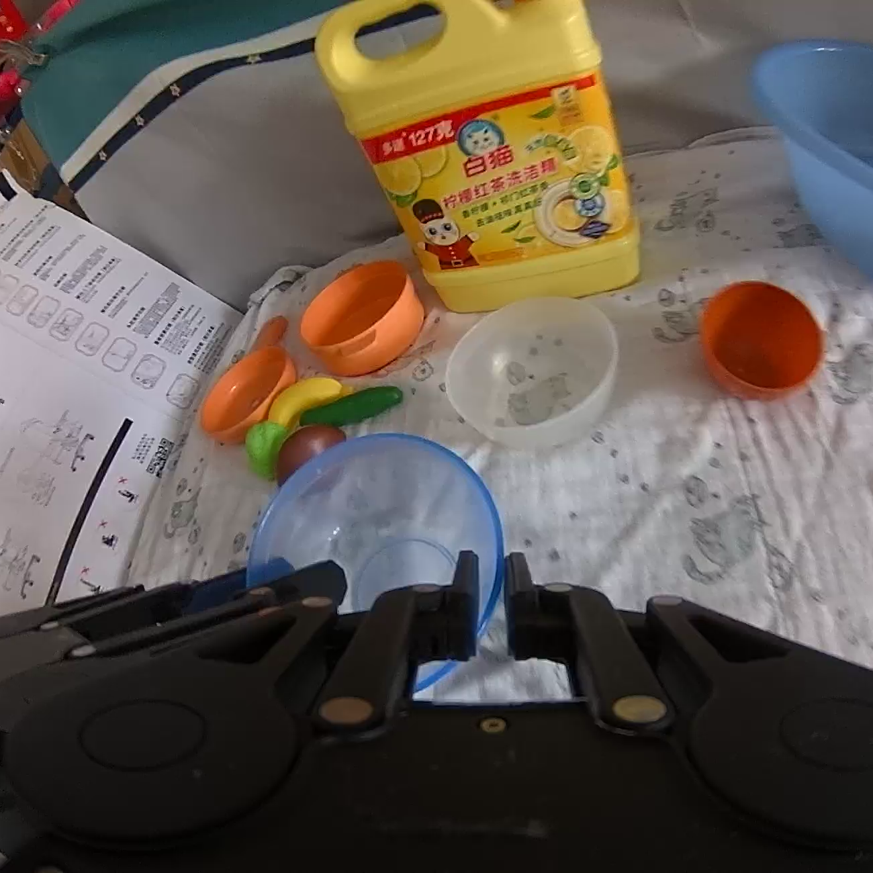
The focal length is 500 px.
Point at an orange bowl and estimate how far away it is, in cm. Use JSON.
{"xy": [763, 338], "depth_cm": 23.6}
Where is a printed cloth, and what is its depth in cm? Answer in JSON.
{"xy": [773, 536], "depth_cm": 19.6}
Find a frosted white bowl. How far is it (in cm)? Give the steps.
Location: (532, 375)
Endpoints: (444, 374), (617, 374)
Apparent span = 617 - 444 = 173 px
True span ~ 9.1 cm
Depth = focal length * true span / apparent span = 500 * 9.1 / 173 = 26.3 cm
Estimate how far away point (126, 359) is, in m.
0.43
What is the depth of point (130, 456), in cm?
39.7
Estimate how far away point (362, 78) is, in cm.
21.1
